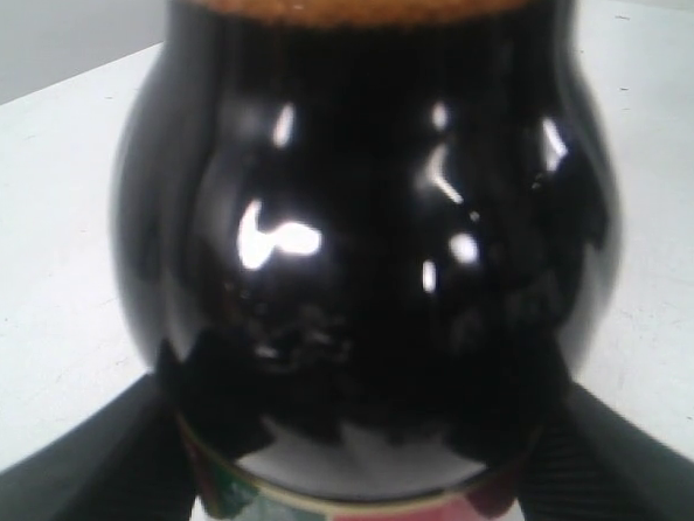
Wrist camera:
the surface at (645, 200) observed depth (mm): 334
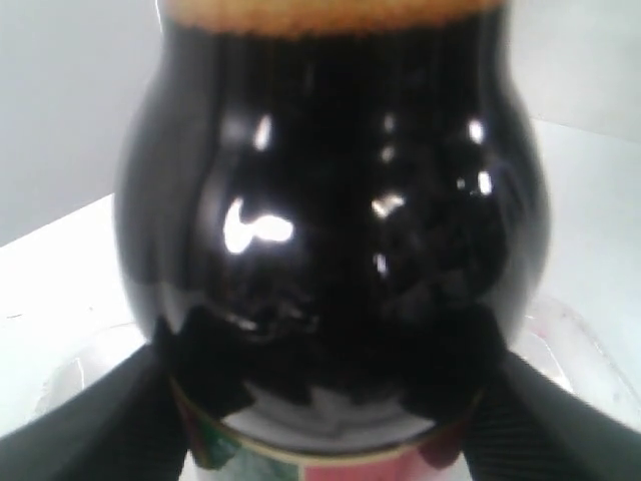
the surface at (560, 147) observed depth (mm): 495
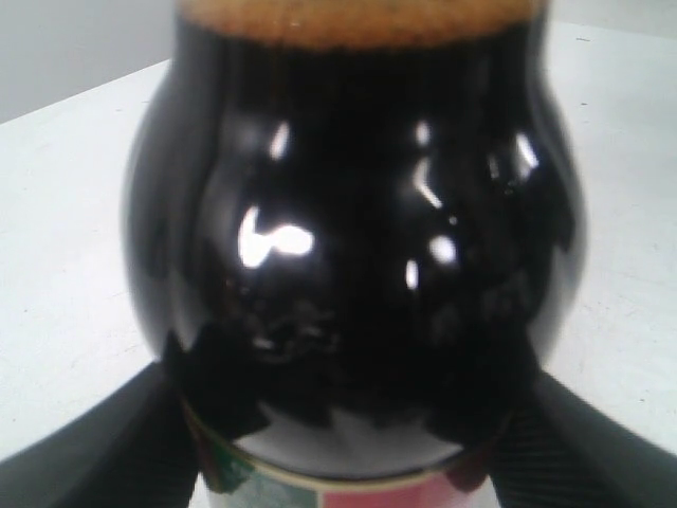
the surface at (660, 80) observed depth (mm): 483
